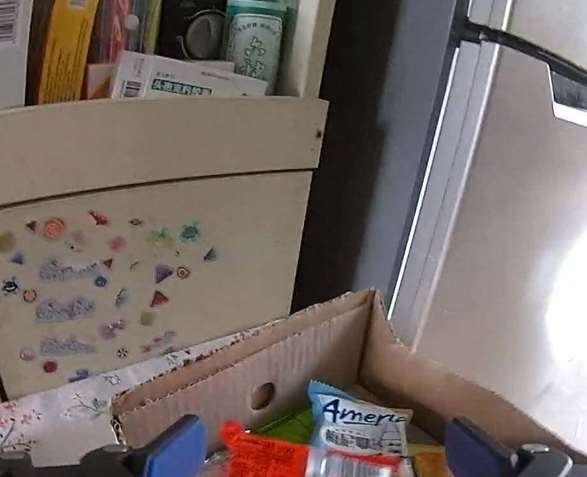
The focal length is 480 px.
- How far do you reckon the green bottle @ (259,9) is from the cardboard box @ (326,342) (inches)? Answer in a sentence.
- The segment joining the green bottle @ (259,9) and the cardboard box @ (326,342) has a length of 10.2 inches.
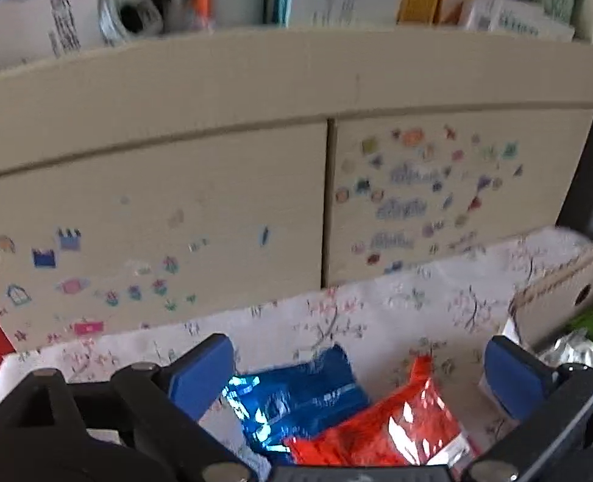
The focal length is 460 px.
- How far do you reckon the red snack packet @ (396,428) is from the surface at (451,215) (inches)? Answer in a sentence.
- The segment joining the red snack packet @ (396,428) and the surface at (451,215) has a length of 8.6 inches.
